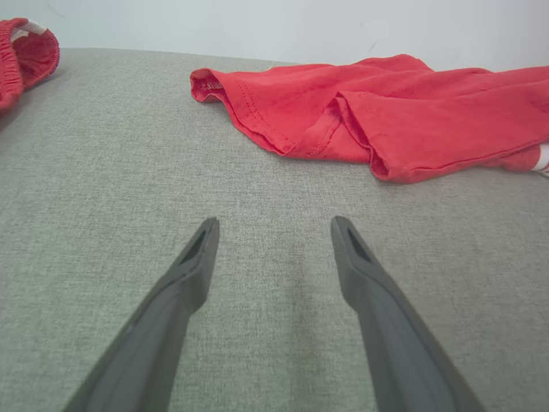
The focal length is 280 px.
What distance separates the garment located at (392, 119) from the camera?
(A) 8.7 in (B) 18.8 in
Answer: A
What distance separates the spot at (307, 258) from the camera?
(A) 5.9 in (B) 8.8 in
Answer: A
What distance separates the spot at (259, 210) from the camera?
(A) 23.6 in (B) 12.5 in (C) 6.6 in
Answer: C
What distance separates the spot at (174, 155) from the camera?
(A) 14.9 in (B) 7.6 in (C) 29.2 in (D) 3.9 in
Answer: B
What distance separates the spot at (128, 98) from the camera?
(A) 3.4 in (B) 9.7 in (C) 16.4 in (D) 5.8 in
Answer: B
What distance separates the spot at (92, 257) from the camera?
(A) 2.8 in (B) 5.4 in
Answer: B
